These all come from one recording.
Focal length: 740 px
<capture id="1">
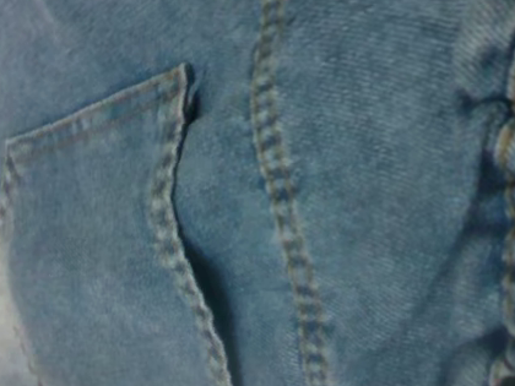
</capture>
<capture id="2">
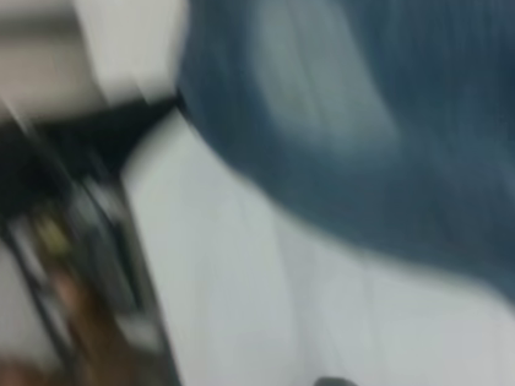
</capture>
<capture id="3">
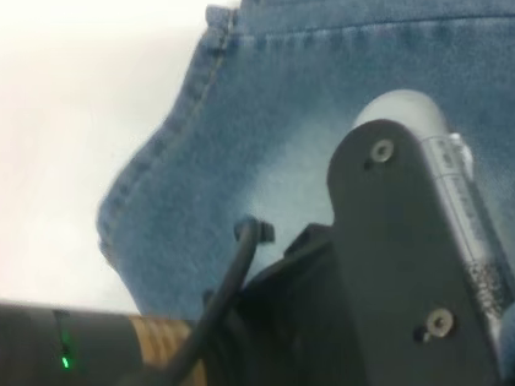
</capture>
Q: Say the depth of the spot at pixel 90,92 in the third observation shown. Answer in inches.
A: 20.7 inches.
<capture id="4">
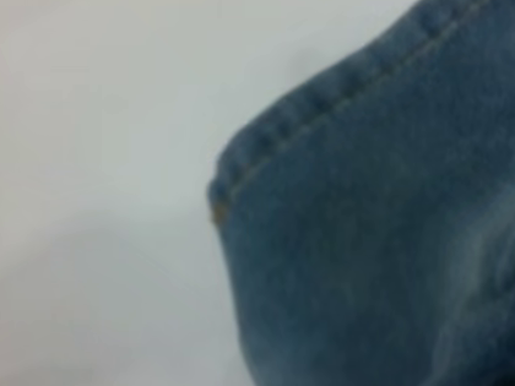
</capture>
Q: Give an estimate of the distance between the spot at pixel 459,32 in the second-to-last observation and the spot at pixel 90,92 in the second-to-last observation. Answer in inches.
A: 12.3 inches.
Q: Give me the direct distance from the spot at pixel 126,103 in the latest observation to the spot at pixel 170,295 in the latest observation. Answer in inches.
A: 4.1 inches.
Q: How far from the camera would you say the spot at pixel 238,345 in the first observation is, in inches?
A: 7.2 inches.
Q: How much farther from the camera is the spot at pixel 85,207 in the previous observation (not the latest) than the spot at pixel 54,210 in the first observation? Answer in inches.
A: 10.0 inches.
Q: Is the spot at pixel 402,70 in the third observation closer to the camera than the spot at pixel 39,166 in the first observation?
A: Nope.
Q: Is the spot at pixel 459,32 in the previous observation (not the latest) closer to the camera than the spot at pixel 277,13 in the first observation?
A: Nope.
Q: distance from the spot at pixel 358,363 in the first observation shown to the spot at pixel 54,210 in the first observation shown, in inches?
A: 5.1 inches.
